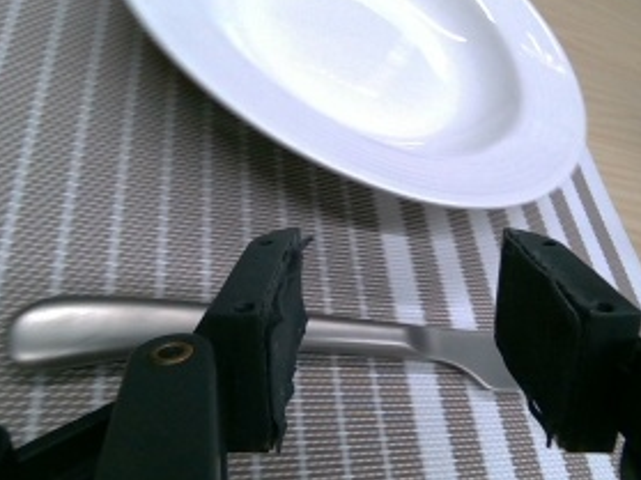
1. From this vantage point, how far off is the point at column 364, row 398?
Options: 80 millimeters | 149 millimeters
149 millimeters
2. Not the pixel distance, the real one: how far is the point at column 265, row 405 from the knife at column 164, row 320?
Options: 74 millimeters | 49 millimeters
49 millimeters
3. Using depth, how far is the point at column 410, row 292 from the plate at column 515, row 166?
Options: 64 millimeters | 44 millimeters
64 millimeters
